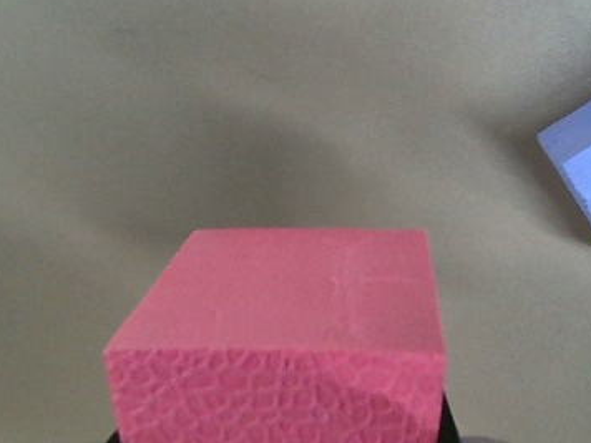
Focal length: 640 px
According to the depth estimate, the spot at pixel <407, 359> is 0.12 meters from the camera.
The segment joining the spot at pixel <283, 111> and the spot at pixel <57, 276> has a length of 0.14 meters.
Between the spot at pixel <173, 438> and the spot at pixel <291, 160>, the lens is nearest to the spot at pixel <173, 438>.
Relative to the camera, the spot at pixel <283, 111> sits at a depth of 0.27 meters.
